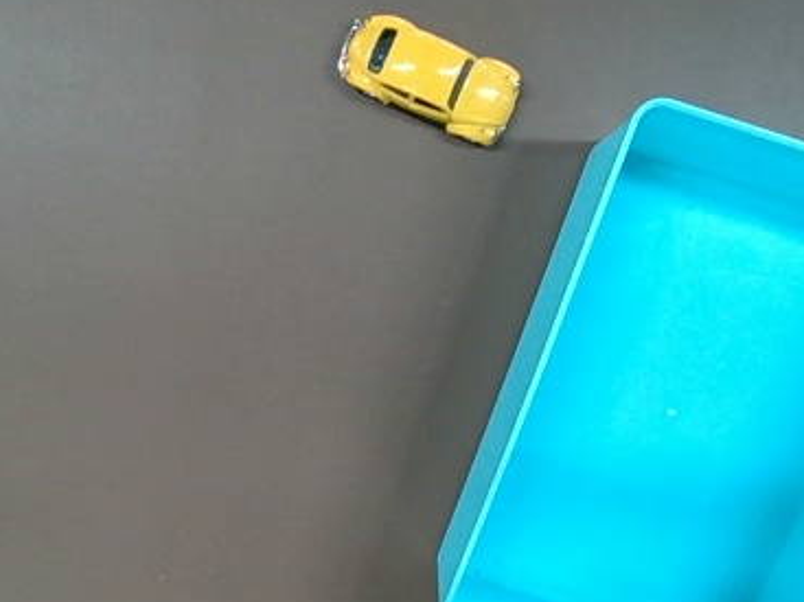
the yellow beetle car length: 0.11 m.
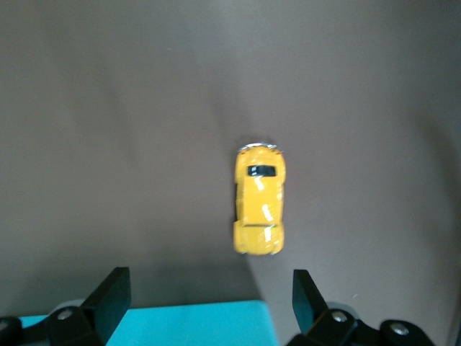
the car length: 0.11 m.
